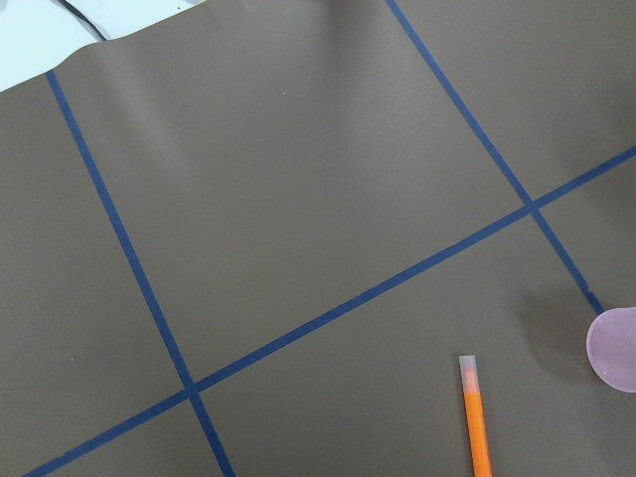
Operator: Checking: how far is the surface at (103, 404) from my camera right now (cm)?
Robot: About 45.0 centimetres
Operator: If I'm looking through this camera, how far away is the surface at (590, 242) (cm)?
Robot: About 49.1 centimetres
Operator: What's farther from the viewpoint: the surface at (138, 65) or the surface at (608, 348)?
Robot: The surface at (138, 65)
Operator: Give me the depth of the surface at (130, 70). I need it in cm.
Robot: About 53.4 centimetres
